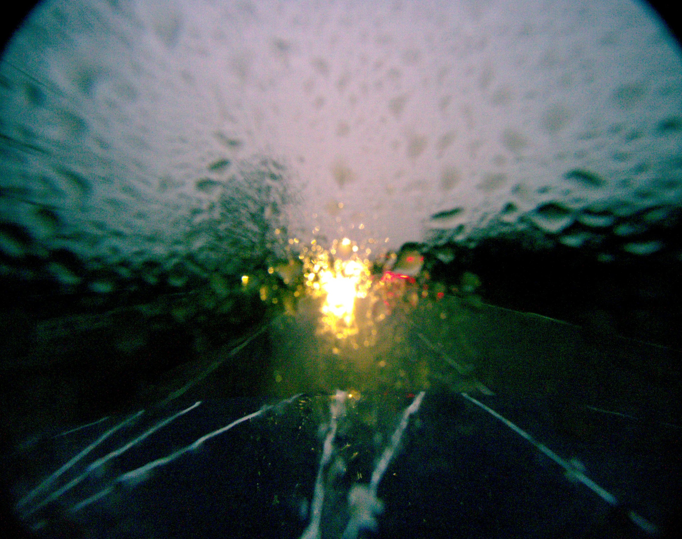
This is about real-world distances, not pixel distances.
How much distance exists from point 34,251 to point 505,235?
20.2 m

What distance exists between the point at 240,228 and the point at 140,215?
7.92 meters

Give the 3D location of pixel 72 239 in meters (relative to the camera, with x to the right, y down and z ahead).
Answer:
(-6.43, -0.78, 5.72)

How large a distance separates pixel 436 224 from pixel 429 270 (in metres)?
5.46

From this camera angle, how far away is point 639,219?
10059 millimetres

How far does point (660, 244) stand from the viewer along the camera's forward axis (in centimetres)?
811

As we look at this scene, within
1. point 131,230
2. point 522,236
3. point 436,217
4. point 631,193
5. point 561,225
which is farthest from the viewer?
point 436,217

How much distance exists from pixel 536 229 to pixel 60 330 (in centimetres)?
2566

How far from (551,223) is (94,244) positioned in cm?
1870

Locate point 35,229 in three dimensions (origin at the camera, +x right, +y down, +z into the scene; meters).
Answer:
(-6.24, -0.87, 4.87)

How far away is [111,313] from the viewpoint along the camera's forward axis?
1734 cm

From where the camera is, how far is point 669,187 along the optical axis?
26.6 feet

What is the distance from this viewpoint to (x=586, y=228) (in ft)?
35.0

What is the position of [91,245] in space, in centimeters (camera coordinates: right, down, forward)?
(-659, -70, 630)

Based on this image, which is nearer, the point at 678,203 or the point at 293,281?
the point at 678,203

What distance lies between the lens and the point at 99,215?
251 inches

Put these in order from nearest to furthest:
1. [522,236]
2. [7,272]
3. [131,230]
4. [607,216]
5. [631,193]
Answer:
[7,272], [131,230], [631,193], [607,216], [522,236]

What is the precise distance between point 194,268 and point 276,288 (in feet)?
42.6

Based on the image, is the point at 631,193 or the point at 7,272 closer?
the point at 7,272

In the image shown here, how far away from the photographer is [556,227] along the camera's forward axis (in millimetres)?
12333

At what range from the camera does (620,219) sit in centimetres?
921

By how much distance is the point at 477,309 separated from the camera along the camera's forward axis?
30.3 ft

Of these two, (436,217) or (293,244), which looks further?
(293,244)
